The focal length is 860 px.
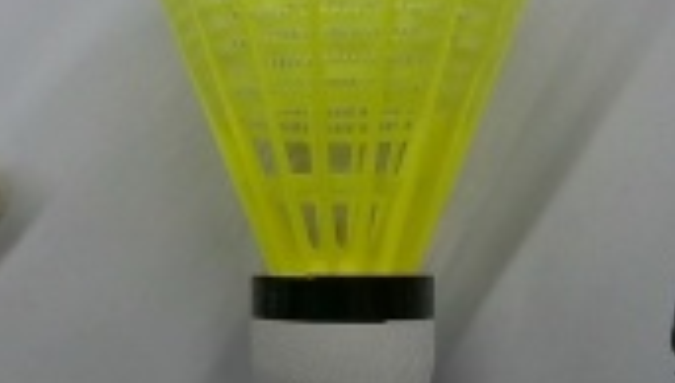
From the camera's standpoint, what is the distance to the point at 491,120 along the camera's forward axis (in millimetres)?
154

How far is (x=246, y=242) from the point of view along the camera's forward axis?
147 millimetres

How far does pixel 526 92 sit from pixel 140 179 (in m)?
0.069

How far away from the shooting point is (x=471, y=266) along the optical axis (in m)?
0.145

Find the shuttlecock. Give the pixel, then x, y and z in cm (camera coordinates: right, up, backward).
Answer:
[341, 108], at (0.0, 1.1, -11.4)

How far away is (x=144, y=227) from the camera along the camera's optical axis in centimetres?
14.7

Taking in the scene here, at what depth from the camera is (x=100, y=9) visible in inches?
6.39

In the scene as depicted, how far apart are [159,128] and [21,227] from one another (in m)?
0.031

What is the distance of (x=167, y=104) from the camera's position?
15.6 centimetres

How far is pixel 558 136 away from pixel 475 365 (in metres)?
0.042

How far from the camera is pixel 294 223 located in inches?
4.63

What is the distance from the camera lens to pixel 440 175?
0.122m

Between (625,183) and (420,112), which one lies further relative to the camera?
(625,183)

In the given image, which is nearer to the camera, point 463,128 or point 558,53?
point 463,128

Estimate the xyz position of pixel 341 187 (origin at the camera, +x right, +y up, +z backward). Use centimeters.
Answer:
(0.0, 0.1, -11.7)

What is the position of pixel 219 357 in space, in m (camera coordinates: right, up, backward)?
(-0.020, -0.027, -0.140)

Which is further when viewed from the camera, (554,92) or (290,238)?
(554,92)

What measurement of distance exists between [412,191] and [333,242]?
13mm
